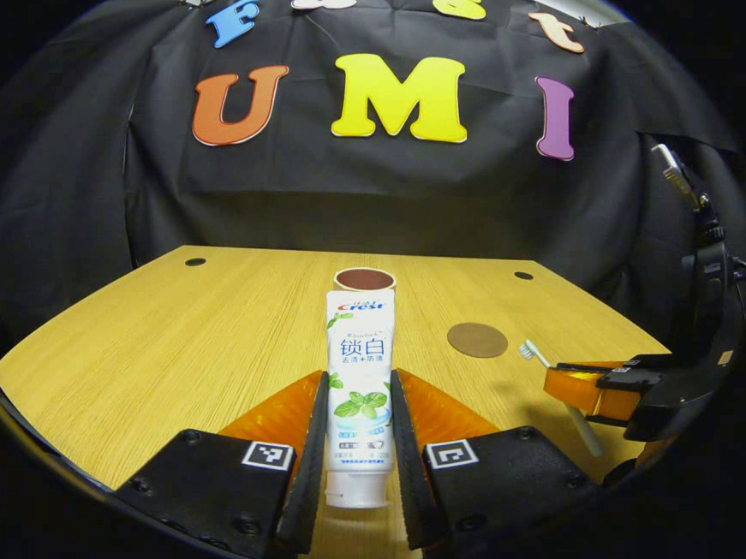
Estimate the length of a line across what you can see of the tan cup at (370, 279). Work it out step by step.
True size ≈ 7.1 cm
Edge pixels: (333, 279), (394, 279)
Apparent size = 394 − 333 = 61 px
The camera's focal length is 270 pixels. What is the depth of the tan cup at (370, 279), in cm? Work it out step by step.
Depth = focal length × true size / apparent size = 270 × 7.1 / 61 = 31.4 cm
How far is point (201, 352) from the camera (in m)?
0.282
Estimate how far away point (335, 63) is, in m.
0.536
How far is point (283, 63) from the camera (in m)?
0.541
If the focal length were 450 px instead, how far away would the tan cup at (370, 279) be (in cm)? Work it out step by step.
Depth = focal length × true size / apparent size = 450 × 7.1 / 61 = 52.4 cm
